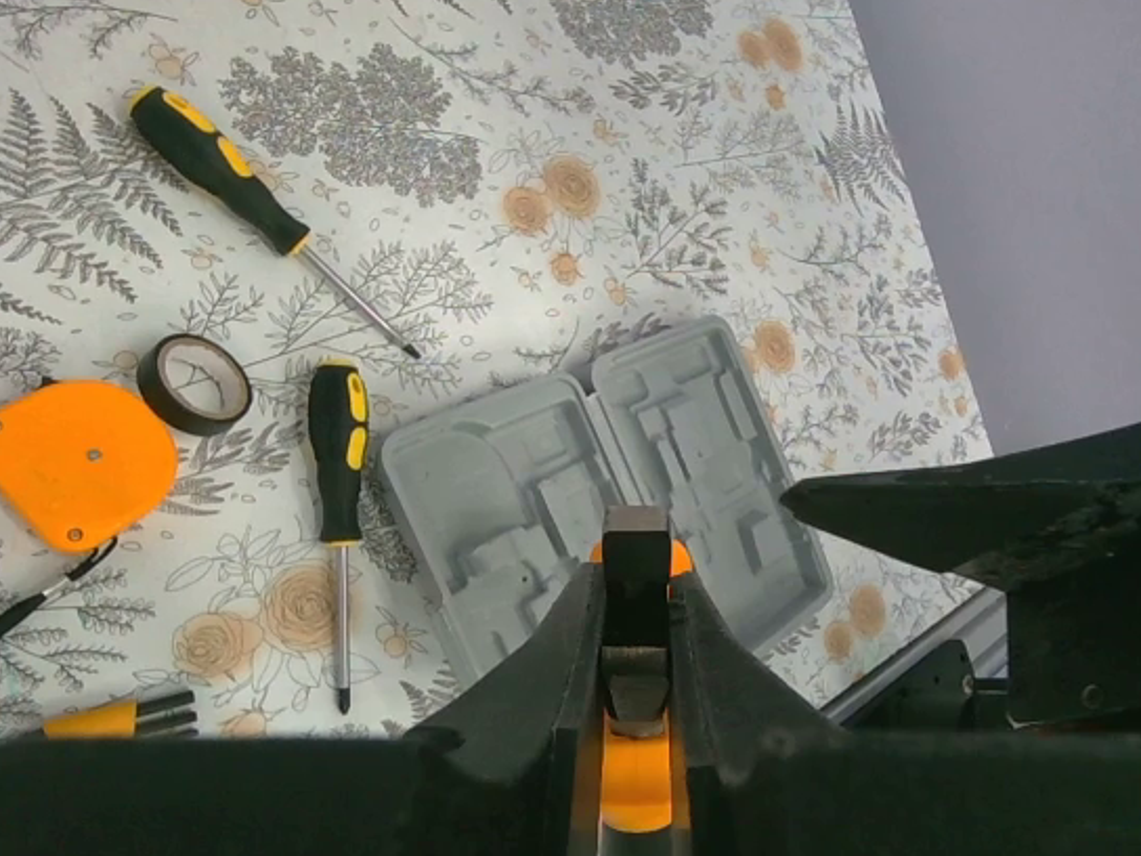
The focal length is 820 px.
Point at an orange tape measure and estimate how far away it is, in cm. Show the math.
Position in the image: (66, 458)
Edge pixels: (26, 396), (138, 523)
Apparent span = √((138 − 26)² + (523 − 396)²) = 169 px
Physical span ≈ 5.9 cm
Depth = focal length × physical span / apparent span = 820 × 5.9 / 169 = 28.6 cm
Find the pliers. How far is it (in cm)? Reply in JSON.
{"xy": [636, 783], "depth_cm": 15.4}
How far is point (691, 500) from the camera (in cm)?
49.8
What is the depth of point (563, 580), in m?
0.431
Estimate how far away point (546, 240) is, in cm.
47.5
